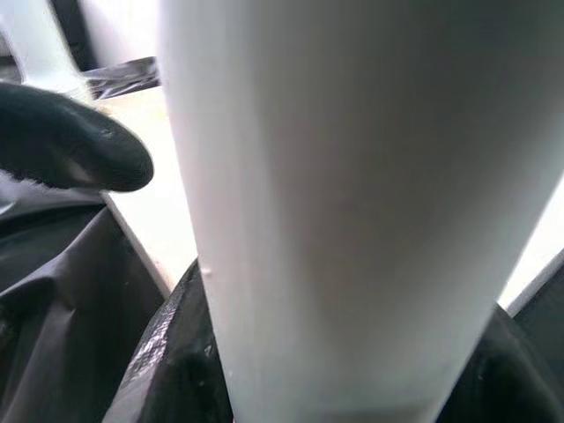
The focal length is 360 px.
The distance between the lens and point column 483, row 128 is 45 millimeters.
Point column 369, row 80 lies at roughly 42 millimeters from the camera.
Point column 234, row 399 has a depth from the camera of 61 millimeters.
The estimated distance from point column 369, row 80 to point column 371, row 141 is 7 millimeters.
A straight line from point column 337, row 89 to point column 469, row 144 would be 19 millimeters long.
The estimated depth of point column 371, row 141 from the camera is 45 millimeters.
